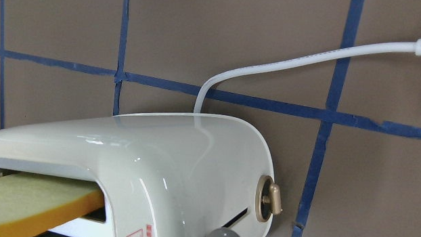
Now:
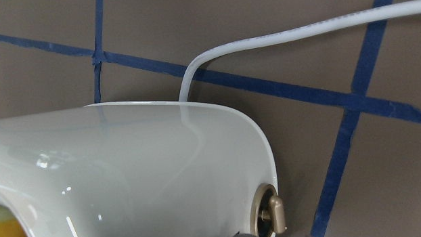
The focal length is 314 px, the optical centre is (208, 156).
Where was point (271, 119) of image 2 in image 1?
[265, 128]
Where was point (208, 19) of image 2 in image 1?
[217, 51]
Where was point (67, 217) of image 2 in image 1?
[139, 178]
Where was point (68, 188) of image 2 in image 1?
[138, 158]
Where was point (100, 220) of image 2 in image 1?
[160, 182]
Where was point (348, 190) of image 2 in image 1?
[325, 183]
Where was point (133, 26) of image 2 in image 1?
[152, 52]
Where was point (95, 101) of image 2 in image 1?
[113, 113]
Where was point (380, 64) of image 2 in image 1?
[346, 88]
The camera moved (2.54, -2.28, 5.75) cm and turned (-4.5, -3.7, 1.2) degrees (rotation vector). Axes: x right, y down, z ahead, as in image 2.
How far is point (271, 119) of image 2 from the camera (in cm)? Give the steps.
In image 1: (265, 128)
Lens distortion: small
Corrected for the turn = (265, 128) rotated by (4.5, 3.7, -1.2) degrees = (286, 101)
Parallax in y = 101 - 119 = -18 px
Pixels from centre = 101 - 156 = -55 px
Depth = (focal length * move down - pixels from centre * move ahead) / parallax = (314 * (-2.28) - (-55) * 5.75) / (-18) = (-715.92 - (-316.25)) / (-18) = -399.67 / (-18) = 22.2 cm
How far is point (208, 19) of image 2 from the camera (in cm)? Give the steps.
In image 1: (217, 51)
Lens distortion: small
Corrected for the turn = (217, 51) rotated by (4.5, 3.7, -1.2) degrees = (235, 22)
Parallax in x = 235 - 208 = 27 px
Pixels from centre = 235 - 208 = 27 px
Depth = (focal length * move right - pixels from centre * move ahead) / parallax = (314 * 2.54 - 27 * 5.75) / 27 = (797.56 - 155.25) / 27 = 642.31 / 27 = 23.8 cm
